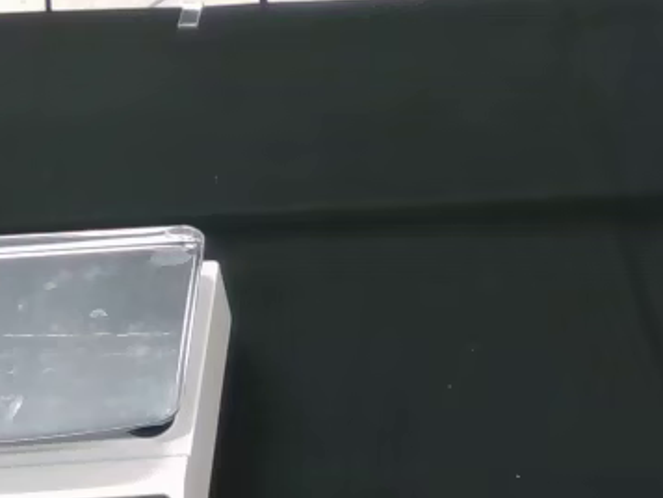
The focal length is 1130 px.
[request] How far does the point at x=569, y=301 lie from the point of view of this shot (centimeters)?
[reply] 72.2 centimeters
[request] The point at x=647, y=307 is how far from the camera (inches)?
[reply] 28.1 inches
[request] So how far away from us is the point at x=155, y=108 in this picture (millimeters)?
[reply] 927 millimeters
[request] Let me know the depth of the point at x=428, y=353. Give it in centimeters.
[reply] 69.6 centimeters
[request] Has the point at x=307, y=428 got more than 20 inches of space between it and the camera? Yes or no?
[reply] yes
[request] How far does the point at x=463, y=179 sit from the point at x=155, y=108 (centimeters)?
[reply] 26.2 centimeters
